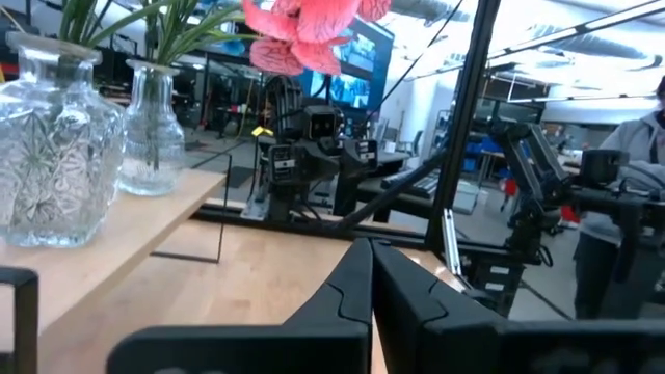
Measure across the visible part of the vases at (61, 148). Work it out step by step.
Physical size ≈ 12.6 cm
Edges: (61, 42), (61, 246)
Size in the image = 246 - 42 = 204 px
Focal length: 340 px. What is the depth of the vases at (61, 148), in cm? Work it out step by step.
Depth = focal length × physical size / size in the image = 340 × 12.6 / 204 = 21.0 cm
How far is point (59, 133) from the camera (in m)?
0.194
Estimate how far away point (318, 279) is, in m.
0.569
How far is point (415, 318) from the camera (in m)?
0.062
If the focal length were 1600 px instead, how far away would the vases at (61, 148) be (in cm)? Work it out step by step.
Depth = focal length × physical size / size in the image = 1600 × 12.6 / 204 = 98.8 cm
